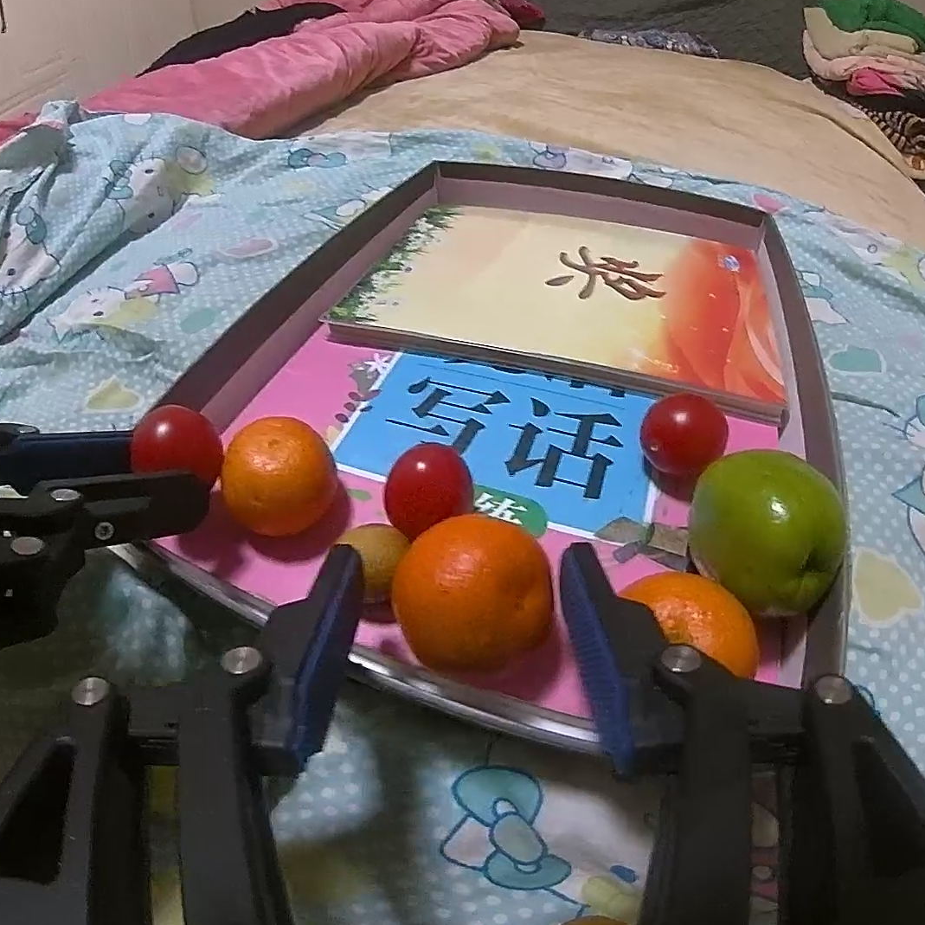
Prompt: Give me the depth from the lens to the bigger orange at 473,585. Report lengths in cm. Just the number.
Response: 10.6

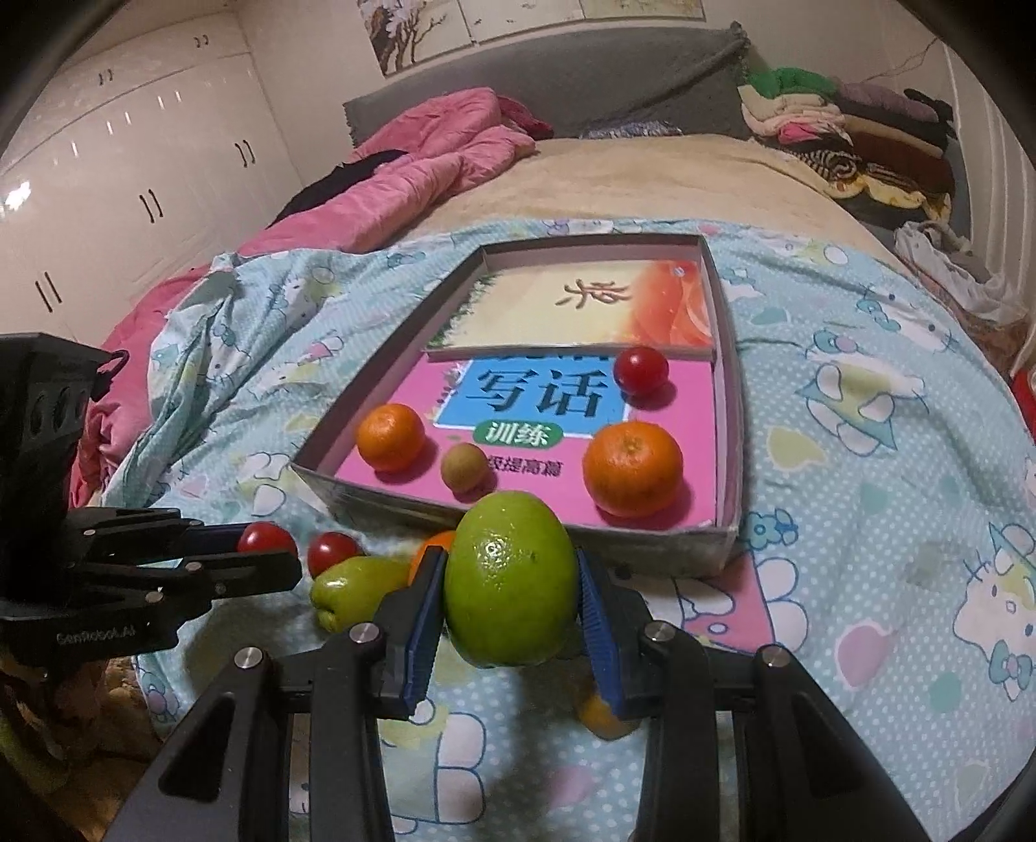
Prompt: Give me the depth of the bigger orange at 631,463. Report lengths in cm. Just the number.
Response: 14.5

